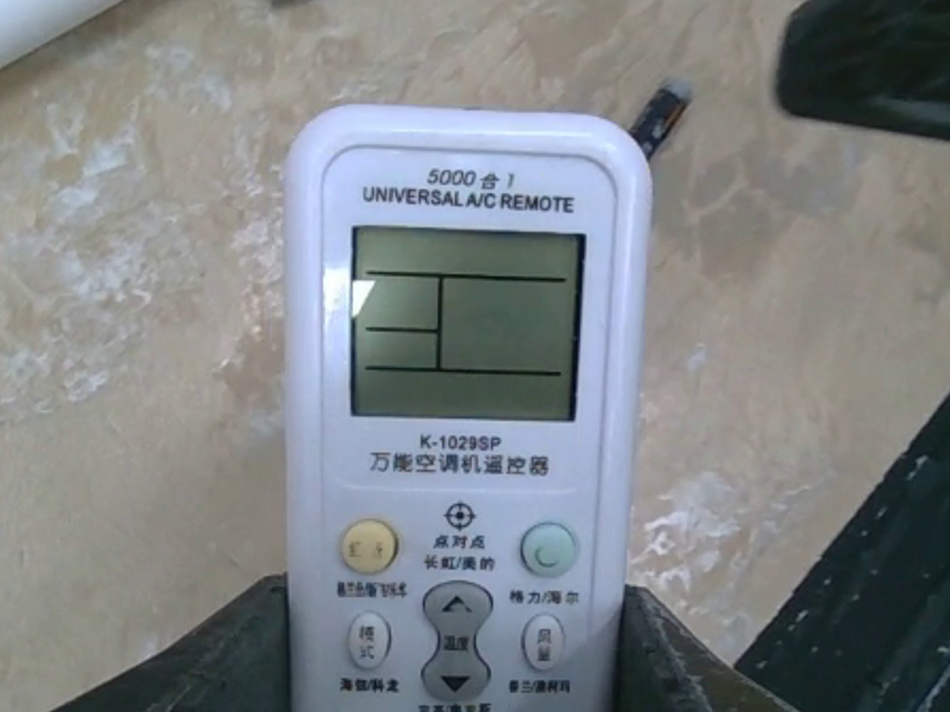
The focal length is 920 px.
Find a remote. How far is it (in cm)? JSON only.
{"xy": [464, 211], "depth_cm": 11.8}
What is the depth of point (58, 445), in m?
0.206
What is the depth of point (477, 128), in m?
0.117
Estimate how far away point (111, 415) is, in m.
0.210
